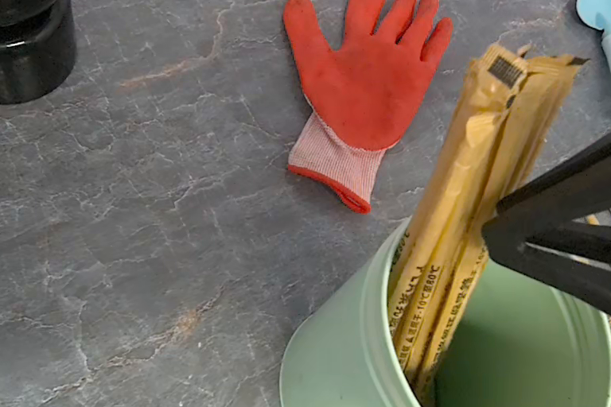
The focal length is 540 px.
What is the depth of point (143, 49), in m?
0.399
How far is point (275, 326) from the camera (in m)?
0.346
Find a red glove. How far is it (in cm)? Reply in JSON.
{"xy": [363, 83], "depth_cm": 42.8}
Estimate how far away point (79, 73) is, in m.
0.377
